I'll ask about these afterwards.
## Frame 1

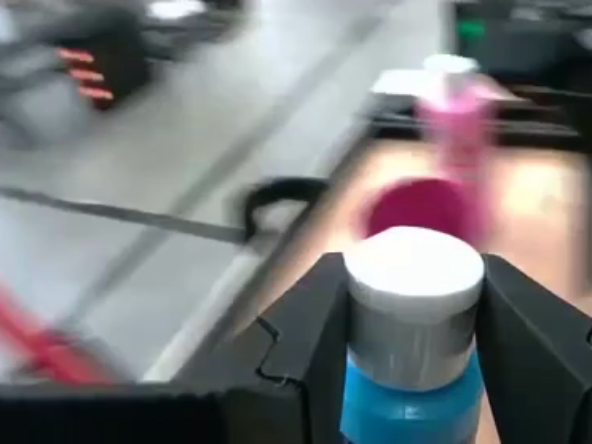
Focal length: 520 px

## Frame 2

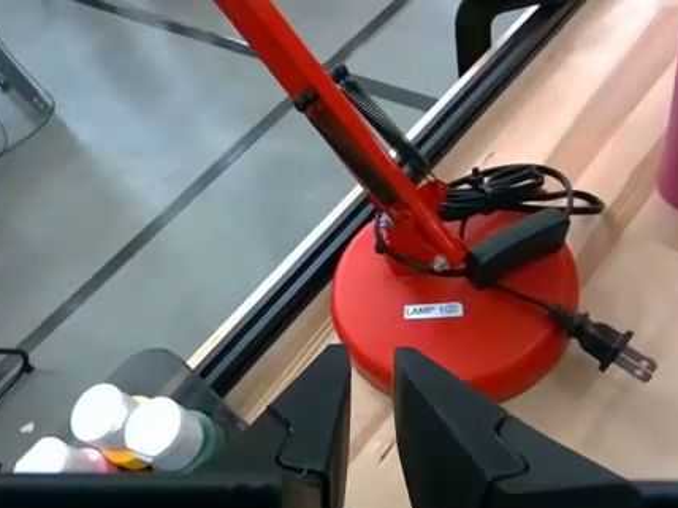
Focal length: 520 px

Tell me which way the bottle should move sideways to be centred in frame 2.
right
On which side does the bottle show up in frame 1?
right
